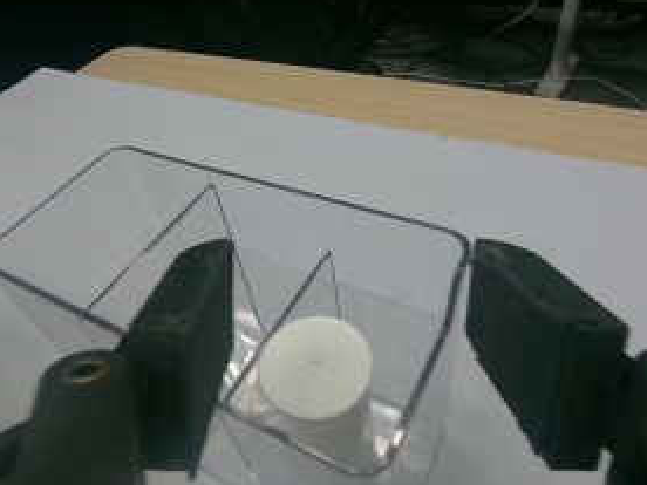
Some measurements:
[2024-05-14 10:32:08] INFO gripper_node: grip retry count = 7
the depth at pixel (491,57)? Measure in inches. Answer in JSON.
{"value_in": 64.0}
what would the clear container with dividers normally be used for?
Sorting and storing small items
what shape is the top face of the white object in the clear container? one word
Round
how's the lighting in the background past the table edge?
Dark and dim
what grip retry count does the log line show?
7 retries
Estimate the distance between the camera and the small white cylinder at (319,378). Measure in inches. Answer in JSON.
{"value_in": 5.0}
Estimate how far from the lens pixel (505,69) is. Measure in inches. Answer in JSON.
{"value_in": 61.6}
